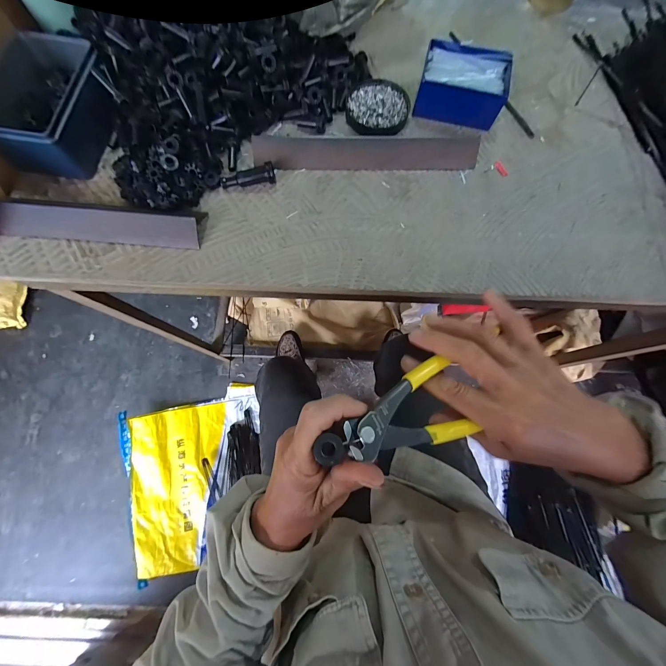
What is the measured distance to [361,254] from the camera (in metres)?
0.35

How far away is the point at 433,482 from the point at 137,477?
1025 mm

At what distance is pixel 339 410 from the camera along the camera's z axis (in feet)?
0.62

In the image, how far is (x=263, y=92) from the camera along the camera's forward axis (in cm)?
37.3

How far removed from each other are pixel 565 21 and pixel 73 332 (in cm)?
164.5

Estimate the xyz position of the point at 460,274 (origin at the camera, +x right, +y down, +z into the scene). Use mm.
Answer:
(151, -70, 348)

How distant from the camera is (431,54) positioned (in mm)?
387

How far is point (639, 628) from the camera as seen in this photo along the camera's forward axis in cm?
18.0

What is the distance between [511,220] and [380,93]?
0.25 meters

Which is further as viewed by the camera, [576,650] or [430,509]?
[430,509]

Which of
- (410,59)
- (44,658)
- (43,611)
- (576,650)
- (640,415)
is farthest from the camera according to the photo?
(44,658)

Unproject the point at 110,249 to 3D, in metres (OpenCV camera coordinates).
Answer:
(-0.261, -0.098, 0.344)

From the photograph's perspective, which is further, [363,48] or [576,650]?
[363,48]

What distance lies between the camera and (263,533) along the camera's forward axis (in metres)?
0.22

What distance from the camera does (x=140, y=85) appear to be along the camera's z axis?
36.9cm

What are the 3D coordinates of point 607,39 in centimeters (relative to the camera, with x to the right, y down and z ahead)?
(43.3, -46.3, 46.3)

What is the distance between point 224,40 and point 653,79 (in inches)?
23.48

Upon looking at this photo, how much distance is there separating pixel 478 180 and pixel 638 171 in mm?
223

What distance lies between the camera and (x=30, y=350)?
1137mm

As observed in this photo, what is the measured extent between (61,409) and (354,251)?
1.35 m

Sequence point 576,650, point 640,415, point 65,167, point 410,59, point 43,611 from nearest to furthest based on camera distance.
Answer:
point 576,650
point 640,415
point 65,167
point 410,59
point 43,611

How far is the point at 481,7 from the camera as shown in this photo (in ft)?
1.57

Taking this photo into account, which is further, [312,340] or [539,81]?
[312,340]
